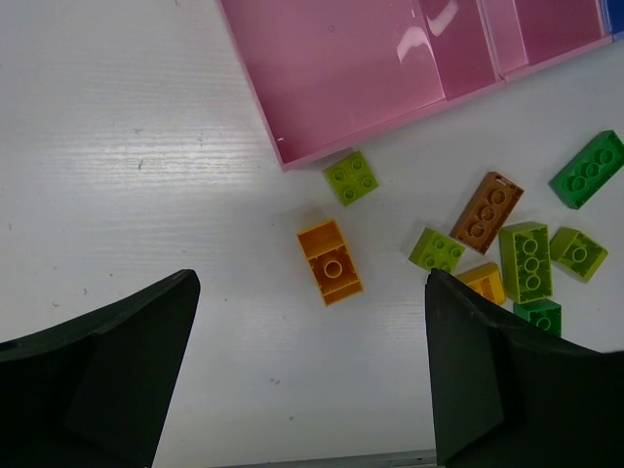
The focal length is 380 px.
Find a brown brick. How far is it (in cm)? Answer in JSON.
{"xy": [487, 207], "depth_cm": 31.6}
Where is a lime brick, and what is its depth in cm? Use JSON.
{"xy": [351, 177], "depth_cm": 29.3}
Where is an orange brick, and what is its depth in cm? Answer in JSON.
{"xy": [331, 260], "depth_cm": 28.0}
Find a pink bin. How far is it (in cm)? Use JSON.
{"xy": [340, 68], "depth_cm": 29.1}
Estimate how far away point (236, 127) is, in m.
0.294
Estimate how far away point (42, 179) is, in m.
0.285
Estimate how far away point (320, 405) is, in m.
0.346
